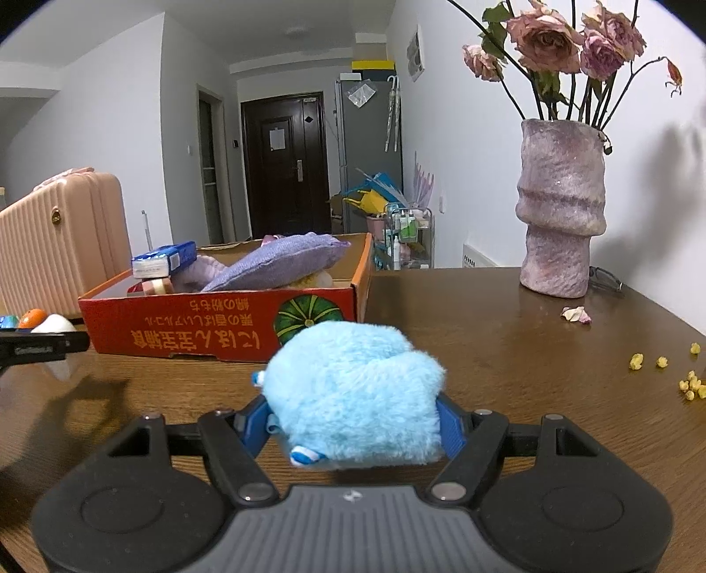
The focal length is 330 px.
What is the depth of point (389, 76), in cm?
234.5
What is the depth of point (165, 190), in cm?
225.3
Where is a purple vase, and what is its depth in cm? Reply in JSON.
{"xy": [558, 207], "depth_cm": 34.0}
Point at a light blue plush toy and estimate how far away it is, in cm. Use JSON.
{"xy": [353, 392], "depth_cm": 11.7}
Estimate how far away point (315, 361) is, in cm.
12.7
